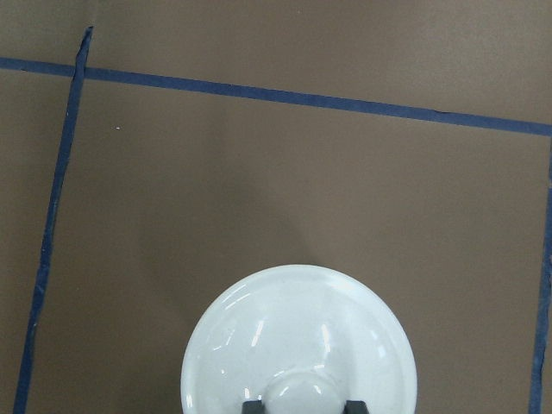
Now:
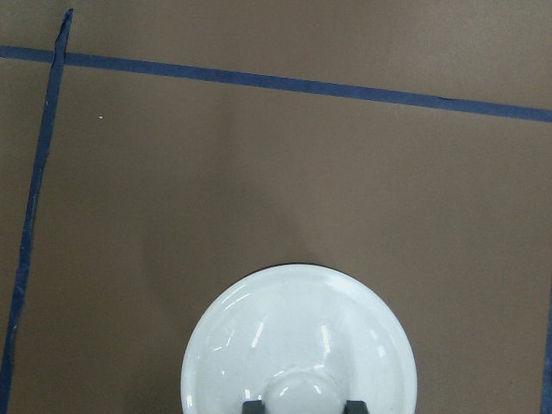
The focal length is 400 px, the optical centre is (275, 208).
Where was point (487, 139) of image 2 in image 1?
[480, 150]
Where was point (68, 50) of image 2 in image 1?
[88, 65]
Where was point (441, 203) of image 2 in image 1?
[436, 210]
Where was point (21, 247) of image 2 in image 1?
[42, 249]
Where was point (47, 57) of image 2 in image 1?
[68, 71]
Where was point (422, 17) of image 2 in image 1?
[418, 36]
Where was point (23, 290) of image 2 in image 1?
[43, 289]
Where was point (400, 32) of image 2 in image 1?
[398, 49]
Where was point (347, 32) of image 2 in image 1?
[348, 49]
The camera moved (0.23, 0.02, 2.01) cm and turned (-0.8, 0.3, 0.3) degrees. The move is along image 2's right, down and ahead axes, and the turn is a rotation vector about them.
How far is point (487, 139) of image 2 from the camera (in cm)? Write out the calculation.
Same point in image 1: (480, 150)
Lens distortion: small
Corrected for the turn = (480, 150) rotated by (0.8, -0.3, -0.3) degrees = (477, 143)
Shift in x = 477 − 487 = -10 px
Pixels from centre = 477 − 275 = 202 px
Depth = (focal length × move right − pixels from centre × move ahead) ÷ shift = (400 × 0.23 − 202 × 2.01) ÷ (-10) = (92 − 406.02) ÷ (-10) = -314.02 ÷ (-10) = 31.4 cm
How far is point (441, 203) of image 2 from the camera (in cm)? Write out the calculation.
Same point in image 1: (436, 210)
Lens distortion: small
Corrected for the turn = (436, 210) rotated by (0.8, -0.3, -0.3) degrees = (434, 204)
Shift in x = 434 − 441 = -7 px, too small to triangulate
Depth ≈ 30.3 cm
